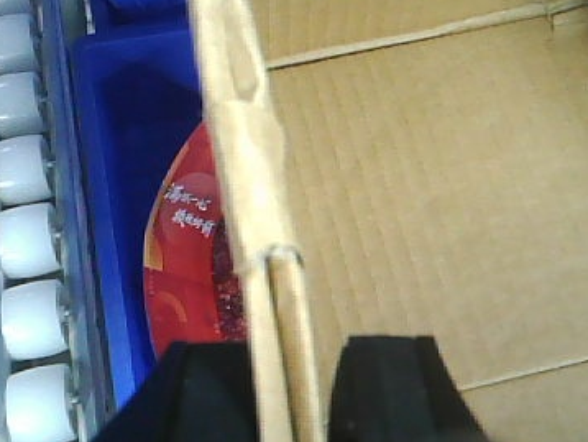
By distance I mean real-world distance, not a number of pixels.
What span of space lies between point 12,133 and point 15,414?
140 mm

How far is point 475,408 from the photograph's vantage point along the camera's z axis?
298 mm

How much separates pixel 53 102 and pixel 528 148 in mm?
235

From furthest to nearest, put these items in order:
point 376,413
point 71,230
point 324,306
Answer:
point 71,230
point 324,306
point 376,413

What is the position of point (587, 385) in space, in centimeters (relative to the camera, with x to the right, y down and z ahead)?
(10.5, 5.9, 30.0)

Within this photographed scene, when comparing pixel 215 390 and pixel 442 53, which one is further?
pixel 442 53

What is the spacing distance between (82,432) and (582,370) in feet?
0.66

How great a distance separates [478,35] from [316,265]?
0.12 meters

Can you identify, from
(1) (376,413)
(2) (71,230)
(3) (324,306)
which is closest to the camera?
(1) (376,413)

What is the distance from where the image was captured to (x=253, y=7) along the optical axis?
0.971 feet

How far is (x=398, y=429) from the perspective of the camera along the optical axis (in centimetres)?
9.2

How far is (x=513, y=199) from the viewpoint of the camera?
318 mm

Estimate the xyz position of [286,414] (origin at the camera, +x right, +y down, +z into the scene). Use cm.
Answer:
(-0.1, 2.2, 9.5)

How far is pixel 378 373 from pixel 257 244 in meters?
0.02

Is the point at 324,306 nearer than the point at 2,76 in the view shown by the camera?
Yes

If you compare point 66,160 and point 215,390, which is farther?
point 66,160

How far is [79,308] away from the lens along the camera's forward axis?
0.36 m

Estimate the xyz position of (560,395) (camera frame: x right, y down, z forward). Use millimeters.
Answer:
(95, 62, 299)

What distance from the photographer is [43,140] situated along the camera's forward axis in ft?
1.32

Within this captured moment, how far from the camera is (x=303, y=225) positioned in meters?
0.31

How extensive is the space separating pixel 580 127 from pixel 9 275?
0.25 metres

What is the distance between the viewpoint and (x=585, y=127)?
331mm

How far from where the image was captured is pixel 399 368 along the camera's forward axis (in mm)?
102
